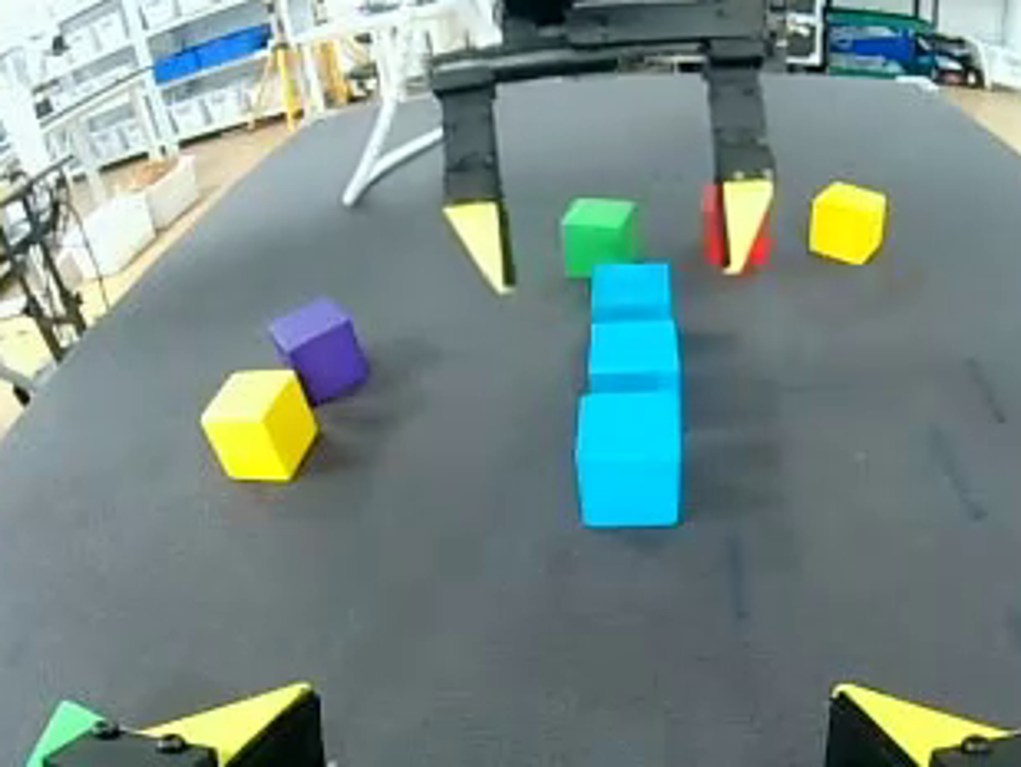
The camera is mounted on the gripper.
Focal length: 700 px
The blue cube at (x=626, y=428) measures one inch across.
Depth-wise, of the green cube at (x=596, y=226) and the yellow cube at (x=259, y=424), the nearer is the yellow cube.
